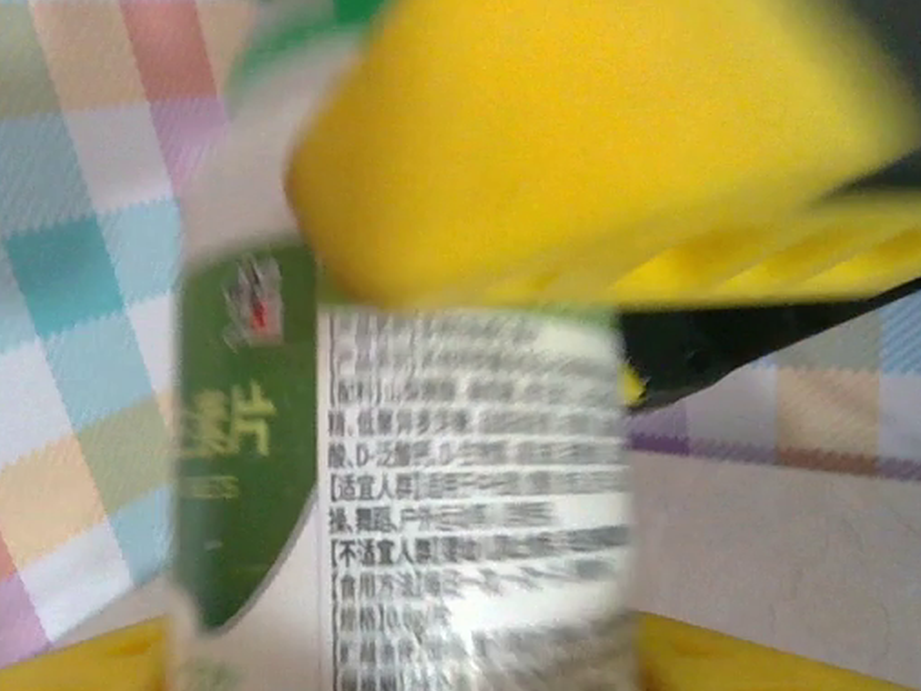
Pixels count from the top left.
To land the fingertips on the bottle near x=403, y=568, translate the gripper 1 mm left, 33 mm up and 22 mm back.
